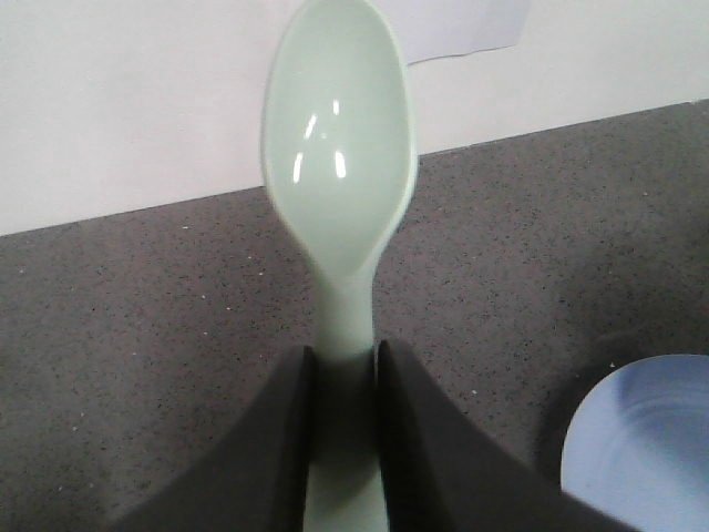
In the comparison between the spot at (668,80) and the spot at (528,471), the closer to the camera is the spot at (528,471).
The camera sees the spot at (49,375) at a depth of 41 cm.
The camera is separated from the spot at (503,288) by 46 cm.
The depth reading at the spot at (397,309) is 45 cm.
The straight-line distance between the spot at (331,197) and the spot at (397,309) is 34 cm.
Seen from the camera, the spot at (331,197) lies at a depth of 12 cm.
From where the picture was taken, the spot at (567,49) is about 52 cm away.
